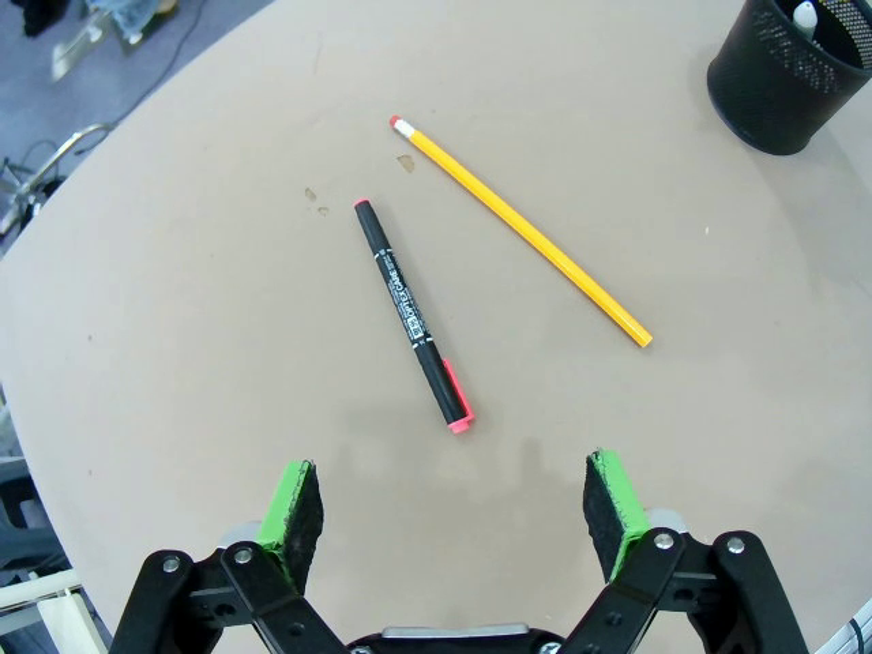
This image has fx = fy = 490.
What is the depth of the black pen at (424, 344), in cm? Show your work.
True size ≈ 13.3 cm
Edge pixels: (359, 201), (464, 430)
Apparent size = √((464 - 359)² + (430 - 201)²) = 252 px
Depth = focal length × true size / apparent size = 490 × 13.3 / 252 = 25.9 cm
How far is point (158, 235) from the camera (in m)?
0.289
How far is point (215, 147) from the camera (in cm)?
29.0
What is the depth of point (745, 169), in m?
0.238
